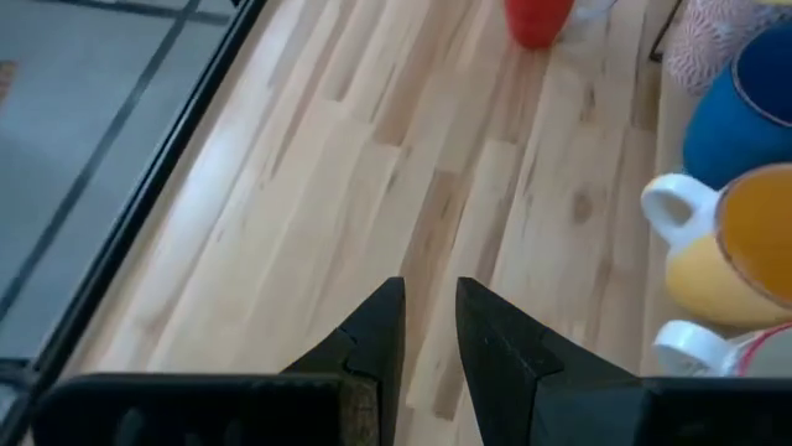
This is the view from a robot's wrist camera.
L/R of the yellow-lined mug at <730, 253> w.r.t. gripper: Right
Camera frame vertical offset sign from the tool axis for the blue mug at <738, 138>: Up
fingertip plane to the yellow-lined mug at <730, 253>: 4.0 inches
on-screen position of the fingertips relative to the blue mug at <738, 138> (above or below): Below
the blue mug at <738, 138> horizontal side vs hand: Right
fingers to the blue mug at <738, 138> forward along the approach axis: 6.5 inches
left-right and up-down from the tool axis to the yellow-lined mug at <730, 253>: Right: 6.7 inches, then down: 1.3 inches
